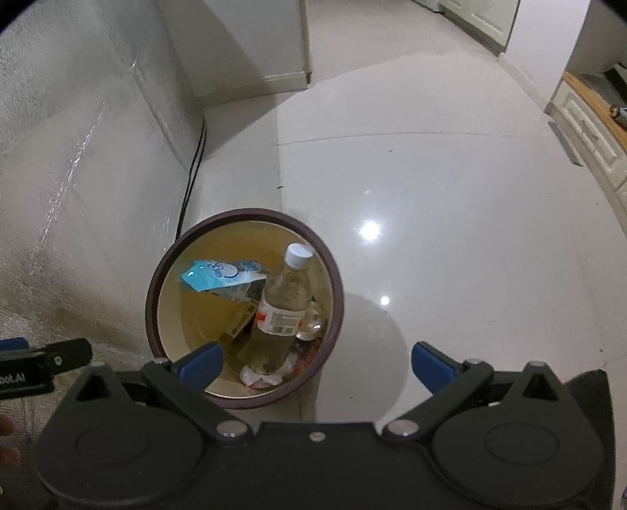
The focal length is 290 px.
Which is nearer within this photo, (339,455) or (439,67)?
(339,455)

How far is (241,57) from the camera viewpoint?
0.749 meters

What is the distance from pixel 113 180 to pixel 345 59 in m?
1.068

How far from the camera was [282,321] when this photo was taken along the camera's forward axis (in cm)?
38.4

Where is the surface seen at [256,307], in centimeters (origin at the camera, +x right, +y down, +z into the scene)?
(-11.8, 6.5, 52.8)

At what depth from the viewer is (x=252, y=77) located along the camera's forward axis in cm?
83.0

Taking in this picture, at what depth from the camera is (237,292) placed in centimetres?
39.8

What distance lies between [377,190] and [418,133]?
283 mm

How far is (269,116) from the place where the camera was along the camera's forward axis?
2.765ft

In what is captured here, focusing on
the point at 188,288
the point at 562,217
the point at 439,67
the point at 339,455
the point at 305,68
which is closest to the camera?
the point at 339,455

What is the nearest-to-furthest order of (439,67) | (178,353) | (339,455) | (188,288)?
(339,455), (178,353), (188,288), (439,67)

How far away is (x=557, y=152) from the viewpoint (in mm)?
767

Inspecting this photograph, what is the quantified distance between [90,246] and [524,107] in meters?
1.509

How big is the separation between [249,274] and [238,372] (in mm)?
193

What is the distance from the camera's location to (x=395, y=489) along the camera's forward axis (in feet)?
0.128

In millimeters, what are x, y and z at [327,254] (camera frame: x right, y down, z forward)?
(9, -22, 345)

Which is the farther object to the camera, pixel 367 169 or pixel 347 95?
pixel 347 95

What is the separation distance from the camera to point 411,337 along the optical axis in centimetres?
55.7

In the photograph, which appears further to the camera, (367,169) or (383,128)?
(383,128)

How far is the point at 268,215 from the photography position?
37.1cm

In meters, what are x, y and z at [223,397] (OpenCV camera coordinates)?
(-0.106, 0.138, 0.288)

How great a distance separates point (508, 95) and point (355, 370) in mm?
1290

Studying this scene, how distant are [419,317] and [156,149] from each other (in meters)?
0.677
